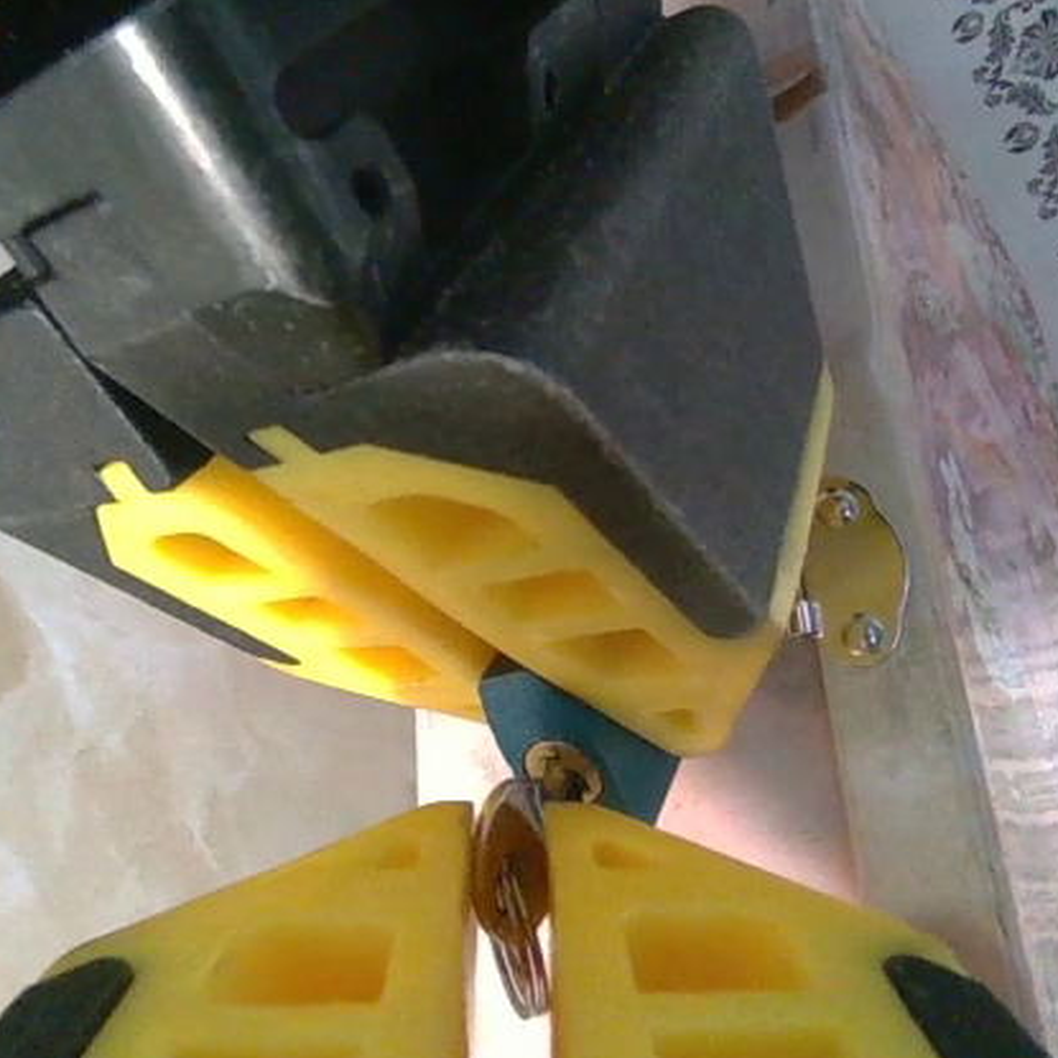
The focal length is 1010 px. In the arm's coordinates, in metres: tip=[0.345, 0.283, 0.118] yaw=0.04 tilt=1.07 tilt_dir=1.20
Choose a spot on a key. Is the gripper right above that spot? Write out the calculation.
Key: at (511, 834)
Going straight down, the gripper lands at: (136, 918)
Gap right in the picture: about -0.004 m
Gap up in the picture: about 0.001 m
Picture right, in the arm's axes = (cos(yaw), sin(yaw)) = (cos(0.04), sin(0.04)) = (0.999, 0.040)
Picture up, in the arm's axes = (-sin(yaw), cos(yaw)) = (-0.040, 0.999)
Move = gap right * picture right + gap up * picture up = -0.004 * (0.999, 0.040) + 0.001 * (-0.040, 0.999) = (-0.004, 0.001) m
Goal = tip + move = (0.345, 0.283) + (-0.004, 0.001) = (0.341, 0.284) m
Distance to move = sqrt((-0.004)^2 + 0.001^2) = 0.004 m
Lined up (within 0.02 m)? 0.004 < 0.02, so yes
